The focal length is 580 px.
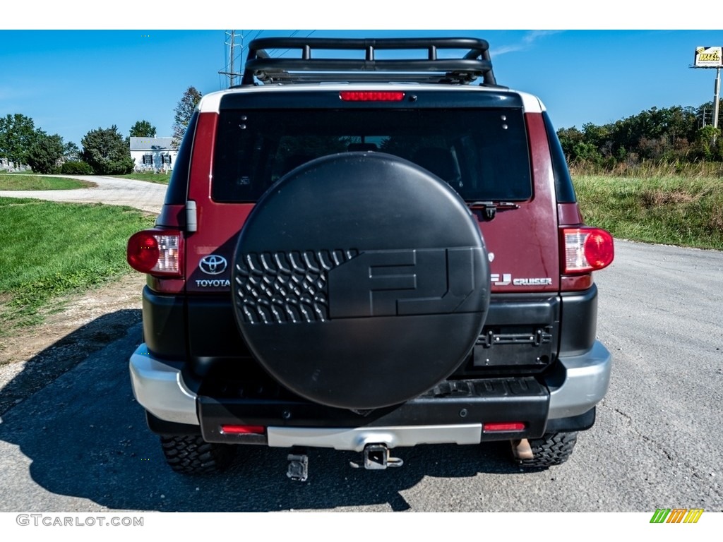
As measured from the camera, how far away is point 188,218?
2404 mm

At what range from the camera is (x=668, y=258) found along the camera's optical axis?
10664mm

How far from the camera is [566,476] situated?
2984 millimetres

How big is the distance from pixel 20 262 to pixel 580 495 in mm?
11741

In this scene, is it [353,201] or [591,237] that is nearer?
[353,201]

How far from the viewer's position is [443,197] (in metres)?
2.08

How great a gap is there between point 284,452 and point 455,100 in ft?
7.05

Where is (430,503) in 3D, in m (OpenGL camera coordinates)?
(0.33, -1.12, -2.76)

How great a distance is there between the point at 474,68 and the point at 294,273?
1.70 m

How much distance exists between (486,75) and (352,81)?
2.55 ft

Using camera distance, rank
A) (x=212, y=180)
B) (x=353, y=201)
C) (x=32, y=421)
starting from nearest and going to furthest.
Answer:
(x=353, y=201) < (x=212, y=180) < (x=32, y=421)

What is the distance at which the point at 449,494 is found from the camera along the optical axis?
2836 millimetres

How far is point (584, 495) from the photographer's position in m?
2.80

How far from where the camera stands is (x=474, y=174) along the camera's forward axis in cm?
266

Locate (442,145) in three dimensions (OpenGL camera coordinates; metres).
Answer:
(0.36, 0.56, -2.57)

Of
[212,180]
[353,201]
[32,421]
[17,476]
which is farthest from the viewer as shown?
[32,421]

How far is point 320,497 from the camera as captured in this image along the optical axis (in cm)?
283

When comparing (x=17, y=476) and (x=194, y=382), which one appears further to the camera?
(x=17, y=476)

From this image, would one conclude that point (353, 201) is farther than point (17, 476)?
No

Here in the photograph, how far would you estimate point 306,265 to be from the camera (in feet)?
6.66

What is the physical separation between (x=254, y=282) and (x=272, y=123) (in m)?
0.85

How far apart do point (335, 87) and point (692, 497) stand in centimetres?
257

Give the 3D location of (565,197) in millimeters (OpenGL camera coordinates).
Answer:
(883, 320, -2494)
